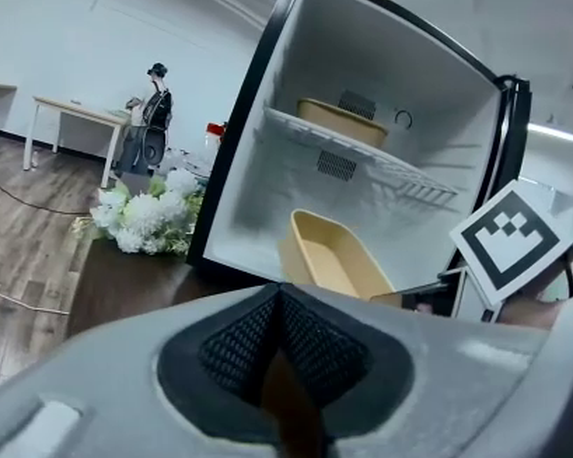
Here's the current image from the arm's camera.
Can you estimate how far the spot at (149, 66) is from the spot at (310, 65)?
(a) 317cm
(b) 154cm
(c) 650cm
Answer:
(a)
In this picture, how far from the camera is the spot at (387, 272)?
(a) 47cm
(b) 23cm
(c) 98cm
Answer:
(a)
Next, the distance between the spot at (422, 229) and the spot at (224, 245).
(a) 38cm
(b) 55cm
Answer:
(a)
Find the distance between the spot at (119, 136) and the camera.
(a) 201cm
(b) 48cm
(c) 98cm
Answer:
(a)
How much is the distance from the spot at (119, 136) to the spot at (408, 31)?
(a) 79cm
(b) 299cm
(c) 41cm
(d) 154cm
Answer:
(b)
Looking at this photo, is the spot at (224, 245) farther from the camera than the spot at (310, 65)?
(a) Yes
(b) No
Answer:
(b)
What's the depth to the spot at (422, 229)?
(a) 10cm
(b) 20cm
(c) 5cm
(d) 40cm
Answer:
(d)
